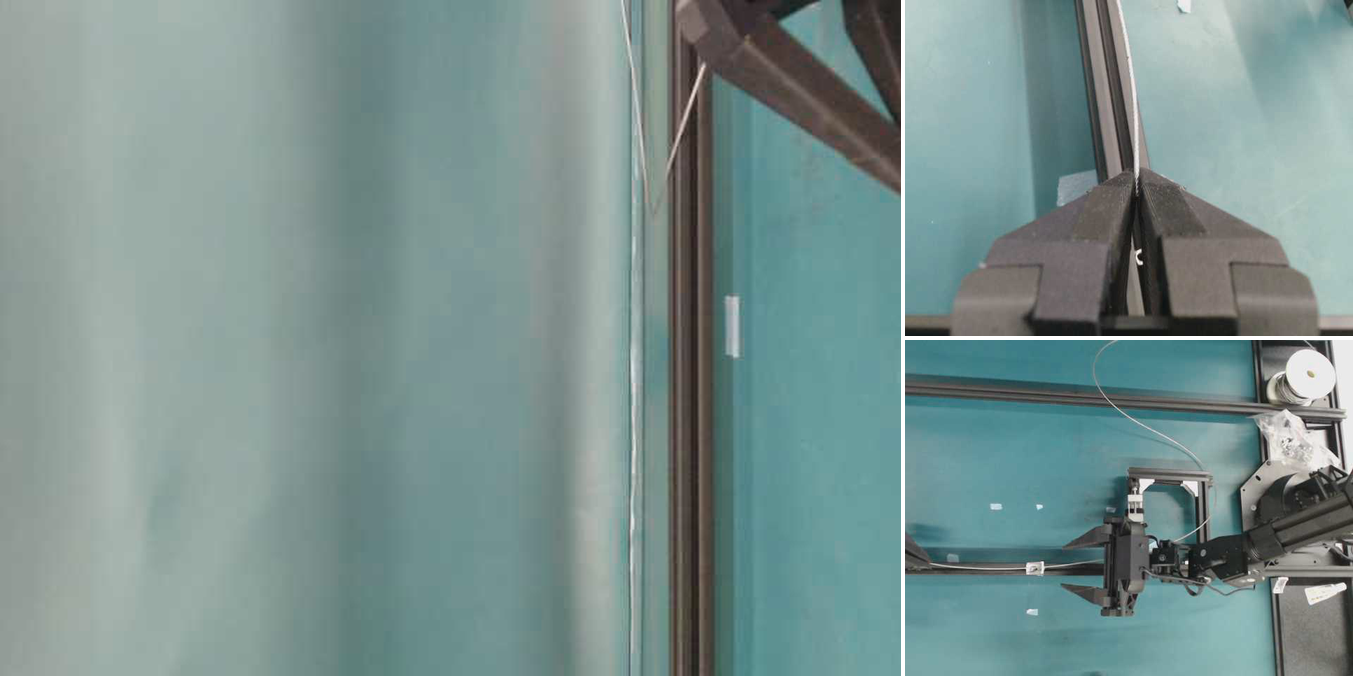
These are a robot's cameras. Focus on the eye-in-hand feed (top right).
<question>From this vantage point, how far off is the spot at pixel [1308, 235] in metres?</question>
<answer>around 0.097 metres</answer>
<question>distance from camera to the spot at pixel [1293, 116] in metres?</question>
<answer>around 0.274 metres</answer>
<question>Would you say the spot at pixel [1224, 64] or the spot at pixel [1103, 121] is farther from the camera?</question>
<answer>the spot at pixel [1224, 64]</answer>
